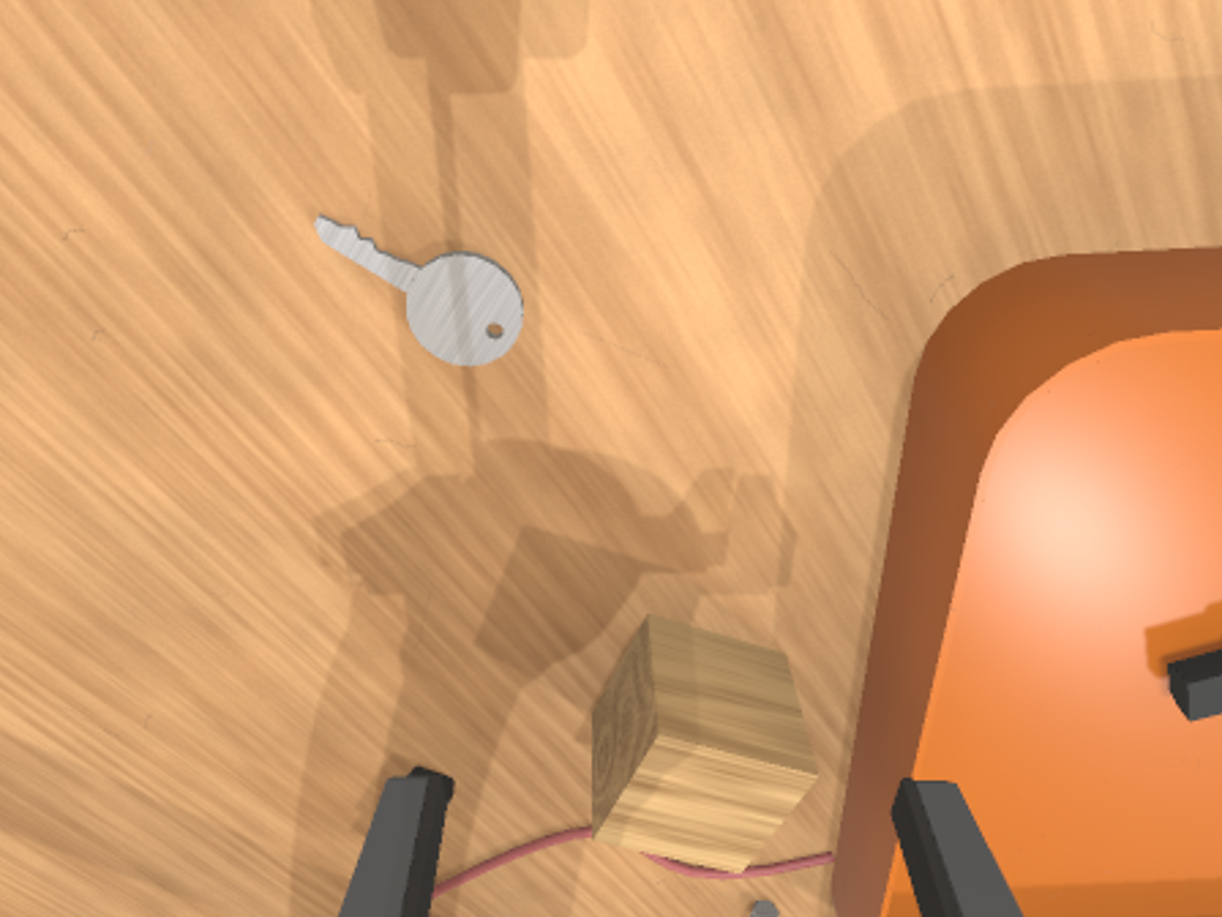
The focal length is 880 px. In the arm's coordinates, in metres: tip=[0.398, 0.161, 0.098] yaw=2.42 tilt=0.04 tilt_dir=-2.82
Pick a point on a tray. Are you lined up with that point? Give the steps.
Tray: at (1152, 574)
Where the gripper would land: (632, 406)
Offset right in the picture ≈ 0.148 m
Offset up in the picture ≈ -0.051 m
Picture right, in the arm's axes = (cos(yaw), sin(yaw)) = (cos(2.42), sin(2.42)) = (-0.751, 0.661)
Picture up, in the arm's axes = (-sin(yaw), cos(yaw)) = (-0.661, -0.751)
Move = offset right * picture right + offset up * picture up = 0.148 * (-0.751, 0.661) + (-0.051) * (-0.661, -0.751) = (-0.077, 0.136) m
Goal = tip + move = (0.398, 0.161) + (-0.077, 0.136) = (0.321, 0.297) m
Distance to move = sqrt((-0.077)^2 + 0.136^2) = 0.156 m
Lined up (within 0.02 m)? 0.156 >= 0.02, so no
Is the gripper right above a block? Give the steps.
Block: at (696, 746)
Where the gripper would land: (632, 406)
Offset right in the picture ≈ 0.016 m
Offset up in the picture ≈ -0.073 m
Picture right, in the arm's axes = (cos(yaw), sin(yaw)) = (cos(2.42), sin(2.42)) = (-0.751, 0.661)
Picture up, in the arm's axes = (-sin(yaw), cos(yaw)) = (-0.661, -0.751)
Move = offset right * picture right + offset up * picture up = 0.016 * (-0.751, 0.661) + (-0.073) * (-0.661, -0.751) = (0.036, 0.065) m
Goal = tip + move = (0.398, 0.161) + (0.036, 0.065) = (0.434, 0.226) m
Distance to move = sqrt(0.036^2 + 0.065^2) = 0.074 m
Lined up (within 0.02 m)? 0.074 >= 0.02, so no
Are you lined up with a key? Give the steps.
Key: at (443, 296)
Where the gripper would land: (632, 406)
Offset right in the picture ≈ -0.044 m
Offset up in the picture ≈ 0.029 m
Picture right, in the arm's axes = (cos(yaw), sin(yaw)) = (cos(2.42), sin(2.42)) = (-0.751, 0.661)
Picture up, in the arm's axes = (-sin(yaw), cos(yaw)) = (-0.661, -0.751)
Move = offset right * picture right + offset up * picture up = -0.044 * (-0.751, 0.661) + 0.029 * (-0.661, -0.751) = (0.014, -0.051) m
Goal = tip + move = (0.398, 0.161) + (0.014, -0.051) = (0.412, 0.110) m
Distance to move = sqrt(0.014^2 + (-0.051)^2) = 0.053 m
Lined up (within 0.02 m)? 0.053 >= 0.02, so no
